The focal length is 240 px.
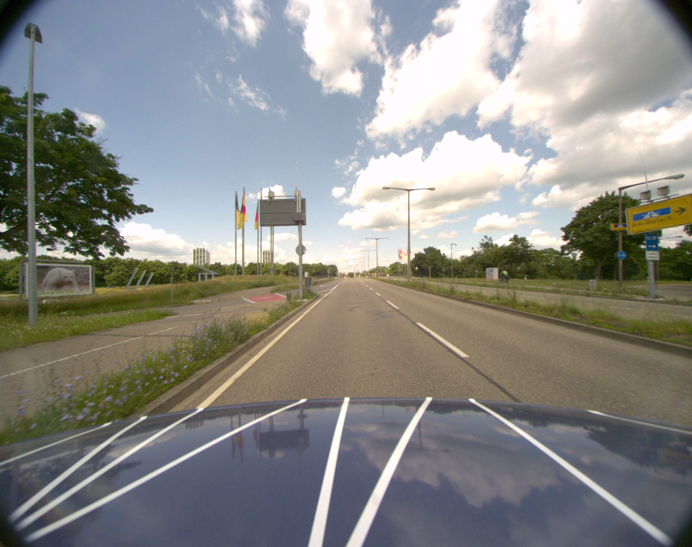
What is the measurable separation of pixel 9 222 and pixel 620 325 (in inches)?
1165

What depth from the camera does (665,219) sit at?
38.0ft

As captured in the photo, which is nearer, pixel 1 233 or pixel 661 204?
pixel 661 204

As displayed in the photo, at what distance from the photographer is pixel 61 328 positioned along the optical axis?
259 inches

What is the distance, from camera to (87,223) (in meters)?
13.0

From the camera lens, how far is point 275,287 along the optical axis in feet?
106

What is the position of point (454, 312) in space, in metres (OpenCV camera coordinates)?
(4.23, 1.42, 9.57)

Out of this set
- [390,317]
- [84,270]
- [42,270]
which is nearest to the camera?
[390,317]

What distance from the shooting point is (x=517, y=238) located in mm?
51658

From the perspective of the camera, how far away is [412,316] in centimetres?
887

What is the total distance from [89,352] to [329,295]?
14.7 m

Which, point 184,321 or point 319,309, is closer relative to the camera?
point 184,321

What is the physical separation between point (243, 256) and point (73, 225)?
150ft

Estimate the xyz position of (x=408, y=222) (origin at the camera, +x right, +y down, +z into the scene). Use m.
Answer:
(6.53, -5.71, 25.92)

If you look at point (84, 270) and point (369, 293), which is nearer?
point (369, 293)

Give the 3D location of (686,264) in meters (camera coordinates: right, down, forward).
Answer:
(91.26, -3.22, 65.40)

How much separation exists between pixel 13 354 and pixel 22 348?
16cm

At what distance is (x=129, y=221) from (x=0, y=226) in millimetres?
7448

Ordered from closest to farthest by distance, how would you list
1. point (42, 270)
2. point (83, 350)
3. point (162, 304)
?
1. point (83, 350)
2. point (162, 304)
3. point (42, 270)

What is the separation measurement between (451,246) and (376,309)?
46701 mm

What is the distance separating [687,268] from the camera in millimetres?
68073

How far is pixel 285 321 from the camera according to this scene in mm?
8163

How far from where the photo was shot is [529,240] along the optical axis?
5212 cm
